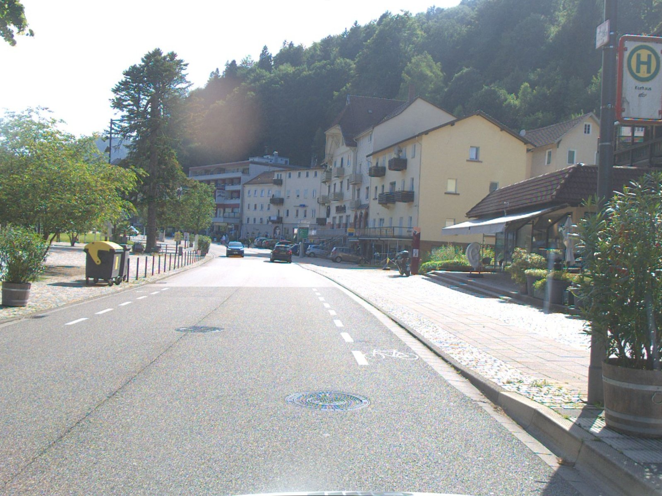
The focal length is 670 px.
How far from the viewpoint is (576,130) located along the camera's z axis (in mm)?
71569

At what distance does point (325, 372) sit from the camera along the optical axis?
8235 mm

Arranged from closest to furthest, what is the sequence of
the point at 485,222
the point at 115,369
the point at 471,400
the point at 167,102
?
1. the point at 471,400
2. the point at 115,369
3. the point at 485,222
4. the point at 167,102

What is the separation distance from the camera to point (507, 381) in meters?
7.49

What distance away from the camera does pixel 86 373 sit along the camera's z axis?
7.77 m

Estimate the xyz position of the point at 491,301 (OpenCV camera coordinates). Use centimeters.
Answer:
(477, 151, 1995)

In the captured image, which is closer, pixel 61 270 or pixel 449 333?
pixel 449 333

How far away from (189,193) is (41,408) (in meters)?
53.1

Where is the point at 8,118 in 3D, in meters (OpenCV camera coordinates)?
(-13.40, -5.15, 27.64)

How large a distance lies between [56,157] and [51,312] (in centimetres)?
1039

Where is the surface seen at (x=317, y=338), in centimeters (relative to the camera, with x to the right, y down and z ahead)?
(-23, 143, 1106)

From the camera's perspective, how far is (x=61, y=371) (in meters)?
7.86

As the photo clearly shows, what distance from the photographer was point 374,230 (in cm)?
7010

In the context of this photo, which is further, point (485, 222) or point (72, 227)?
point (485, 222)

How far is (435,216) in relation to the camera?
6487 centimetres

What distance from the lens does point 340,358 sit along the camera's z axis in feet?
30.1

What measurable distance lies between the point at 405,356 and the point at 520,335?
3.49 metres

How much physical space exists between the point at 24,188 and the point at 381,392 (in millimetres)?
19726

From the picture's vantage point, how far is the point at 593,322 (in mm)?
5506

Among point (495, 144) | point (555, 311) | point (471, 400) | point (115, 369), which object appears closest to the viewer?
point (471, 400)

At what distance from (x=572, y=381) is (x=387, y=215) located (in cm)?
6668

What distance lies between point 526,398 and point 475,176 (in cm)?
6120

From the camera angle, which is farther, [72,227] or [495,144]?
[495,144]
